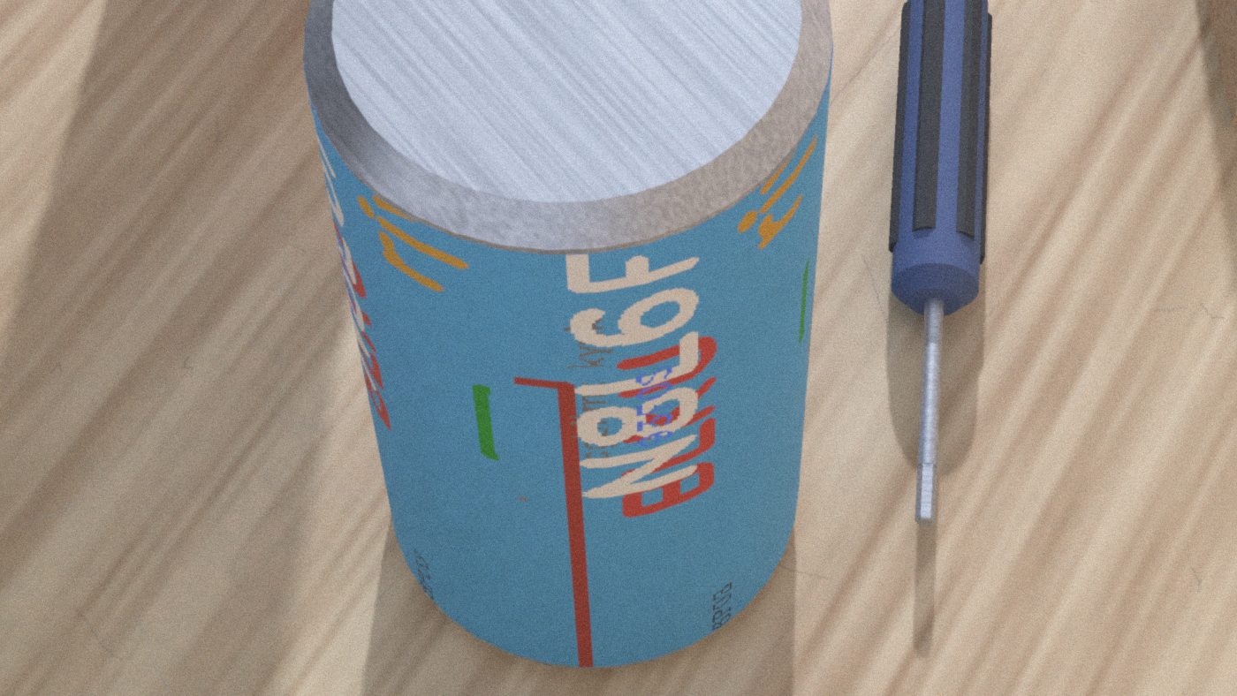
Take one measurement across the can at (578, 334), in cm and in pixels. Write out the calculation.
Real span ≈ 6.3 cm
Endpoints: (356, 334), (810, 334)
Apparent span = 810 − 356 = 454 px
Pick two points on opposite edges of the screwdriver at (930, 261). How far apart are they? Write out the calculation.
Real span ≈ 1.5 cm
Endpoints: (893, 260), (980, 264)
Apparent span = √((980 − 893)² + (264 − 260)²) = 87 px
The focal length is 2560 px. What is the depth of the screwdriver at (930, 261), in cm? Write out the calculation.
Distance from the camera = focal length × real span ÷ apparent span = 2560 × 1.5 ÷ 87 = 44.1 cm
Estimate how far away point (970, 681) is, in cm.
39.9
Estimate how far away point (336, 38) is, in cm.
31.4
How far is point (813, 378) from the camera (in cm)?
43.0
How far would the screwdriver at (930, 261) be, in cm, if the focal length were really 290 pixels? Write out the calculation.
Distance from the camera = focal length × real span ÷ apparent span = 290 × 1.5 ÷ 87 = 5.0 cm
